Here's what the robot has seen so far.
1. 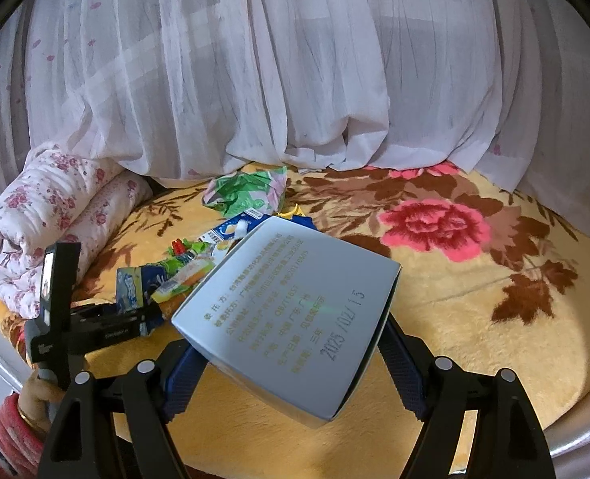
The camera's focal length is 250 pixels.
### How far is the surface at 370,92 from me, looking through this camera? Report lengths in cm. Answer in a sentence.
Seen from the camera, the surface at 370,92 lies at a depth of 44.9 cm.

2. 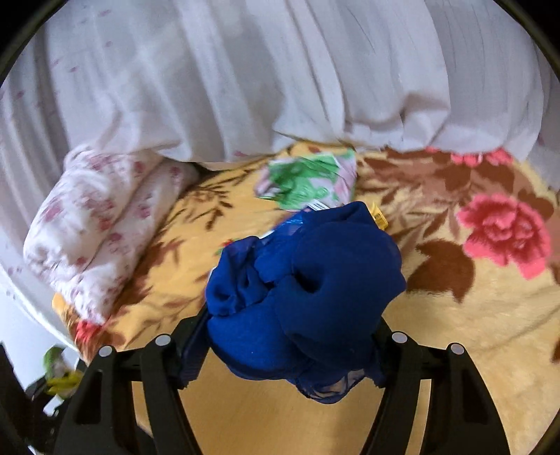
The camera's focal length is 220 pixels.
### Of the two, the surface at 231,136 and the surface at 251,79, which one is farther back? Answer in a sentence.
Between the surface at 231,136 and the surface at 251,79, the object deeper in the scene is the surface at 231,136.

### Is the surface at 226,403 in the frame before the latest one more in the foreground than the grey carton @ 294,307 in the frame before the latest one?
No

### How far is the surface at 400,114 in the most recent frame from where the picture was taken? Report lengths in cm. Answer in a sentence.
The distance between the lens and the surface at 400,114 in the most recent frame is 37.0 cm.

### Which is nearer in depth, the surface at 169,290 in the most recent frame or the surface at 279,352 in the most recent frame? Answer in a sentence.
Of the surface at 169,290 in the most recent frame and the surface at 279,352 in the most recent frame, the camera is closer to the surface at 279,352 in the most recent frame.

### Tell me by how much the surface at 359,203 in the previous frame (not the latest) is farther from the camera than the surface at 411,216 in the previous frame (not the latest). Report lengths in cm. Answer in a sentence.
The surface at 359,203 in the previous frame (not the latest) is more remote from the camera than the surface at 411,216 in the previous frame (not the latest) by 6.8 cm.

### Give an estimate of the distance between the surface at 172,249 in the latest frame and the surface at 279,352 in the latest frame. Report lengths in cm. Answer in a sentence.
The distance from the surface at 172,249 in the latest frame to the surface at 279,352 in the latest frame is 42.0 cm.

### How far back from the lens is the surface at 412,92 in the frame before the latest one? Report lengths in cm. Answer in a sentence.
The z-distance from the camera to the surface at 412,92 in the frame before the latest one is 46.1 cm.

